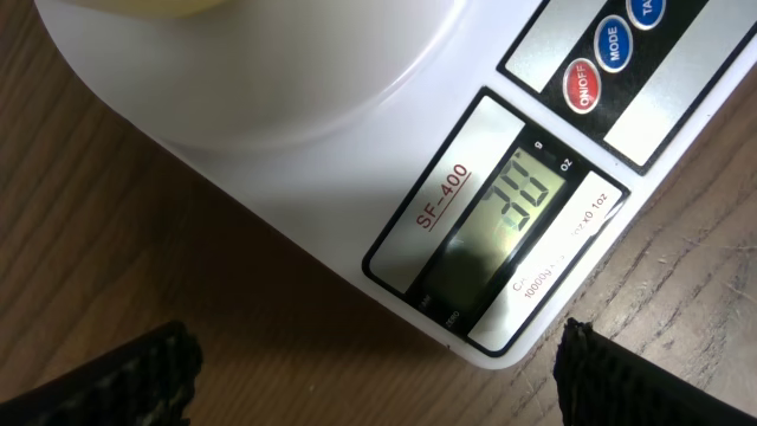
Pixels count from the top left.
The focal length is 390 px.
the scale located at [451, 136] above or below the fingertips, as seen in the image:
above
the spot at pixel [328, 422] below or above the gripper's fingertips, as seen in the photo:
below
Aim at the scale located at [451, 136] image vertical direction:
up
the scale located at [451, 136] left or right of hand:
right
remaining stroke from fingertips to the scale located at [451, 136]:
4.4 centimeters
